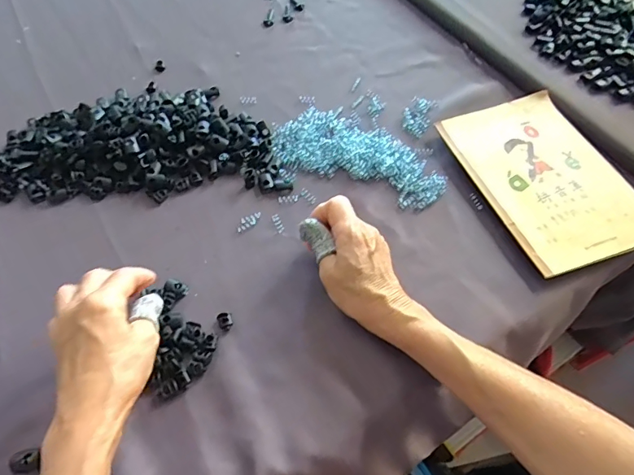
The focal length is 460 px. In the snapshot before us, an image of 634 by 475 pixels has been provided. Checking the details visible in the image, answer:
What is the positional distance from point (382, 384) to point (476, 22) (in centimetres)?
51.5

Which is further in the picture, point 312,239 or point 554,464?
point 312,239

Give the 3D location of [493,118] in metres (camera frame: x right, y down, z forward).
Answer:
(0.202, -0.137, 0.534)

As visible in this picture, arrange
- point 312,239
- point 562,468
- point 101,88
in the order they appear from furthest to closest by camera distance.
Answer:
point 101,88
point 312,239
point 562,468

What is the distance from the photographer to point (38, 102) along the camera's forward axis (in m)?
0.563

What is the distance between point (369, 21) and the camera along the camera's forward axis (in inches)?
26.13

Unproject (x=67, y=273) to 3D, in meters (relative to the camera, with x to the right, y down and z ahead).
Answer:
(-0.238, 0.034, 0.428)

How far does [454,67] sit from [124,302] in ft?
1.656

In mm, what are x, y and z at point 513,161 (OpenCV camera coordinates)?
(210, -82, 502)

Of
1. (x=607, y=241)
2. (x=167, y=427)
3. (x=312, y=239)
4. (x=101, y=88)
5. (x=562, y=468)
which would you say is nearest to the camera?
(x=562, y=468)

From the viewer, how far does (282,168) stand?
499 millimetres

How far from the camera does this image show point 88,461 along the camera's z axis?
259mm

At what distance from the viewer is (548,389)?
32.2 centimetres

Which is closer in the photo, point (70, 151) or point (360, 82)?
point (70, 151)

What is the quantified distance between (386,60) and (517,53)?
6.49 inches

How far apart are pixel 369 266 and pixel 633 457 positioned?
0.668 ft

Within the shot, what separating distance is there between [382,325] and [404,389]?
0.190 ft

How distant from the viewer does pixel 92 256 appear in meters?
0.437

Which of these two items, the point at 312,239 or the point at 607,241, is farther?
the point at 607,241

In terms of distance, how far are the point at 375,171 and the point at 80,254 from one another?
0.311m

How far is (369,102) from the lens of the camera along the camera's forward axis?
0.564m

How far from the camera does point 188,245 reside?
450 mm

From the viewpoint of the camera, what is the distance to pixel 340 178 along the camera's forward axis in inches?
19.61
